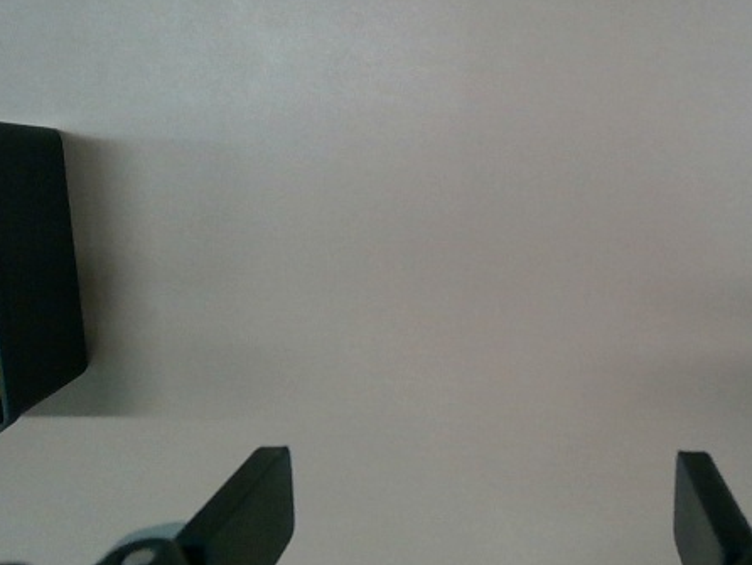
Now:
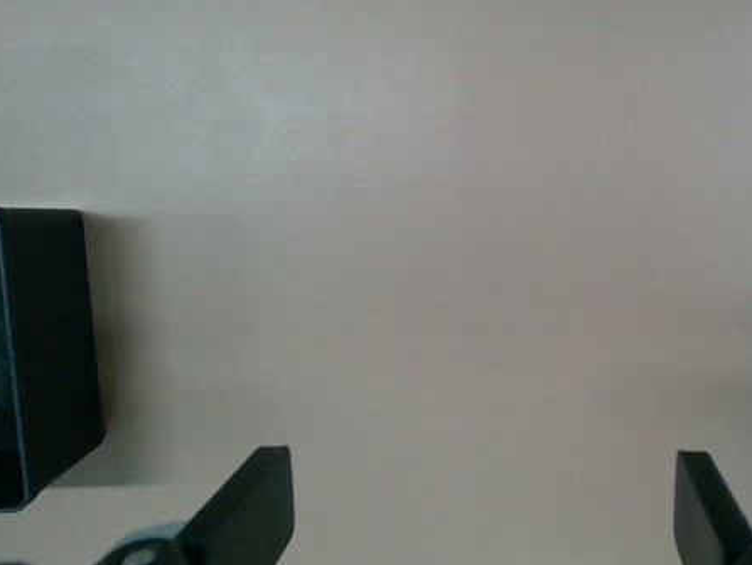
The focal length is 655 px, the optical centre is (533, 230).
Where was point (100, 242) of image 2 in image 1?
[81, 165]
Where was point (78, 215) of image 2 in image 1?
[58, 135]
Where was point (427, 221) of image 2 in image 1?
[426, 170]
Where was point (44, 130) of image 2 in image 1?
[29, 49]
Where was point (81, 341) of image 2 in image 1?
[63, 271]
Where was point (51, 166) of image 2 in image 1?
[35, 87]
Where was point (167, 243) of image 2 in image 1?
[155, 176]
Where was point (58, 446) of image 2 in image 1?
[35, 375]
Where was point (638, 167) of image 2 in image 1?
[647, 128]
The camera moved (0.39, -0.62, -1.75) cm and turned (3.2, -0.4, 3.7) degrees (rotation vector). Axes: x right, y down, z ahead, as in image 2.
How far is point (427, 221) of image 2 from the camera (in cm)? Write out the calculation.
In image 1: (426, 170)
Lens distortion: small
Without the rotation = (426, 170) rotated by (-3.2, 0.4, -3.7) degrees = (429, 214)
Parallax in y = 214 - 221 = -7 px, too small to triangulate
Depth ~ 57.8 cm
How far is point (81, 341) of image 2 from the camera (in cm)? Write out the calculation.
In image 1: (63, 271)
Lens distortion: small
Without the rotation = (63, 271) rotated by (-3.2, 0.4, -3.7) degrees = (72, 338)
Parallax in x = 72 - 81 = -9 px, too small to triangulate
Depth ~ 57.0 cm
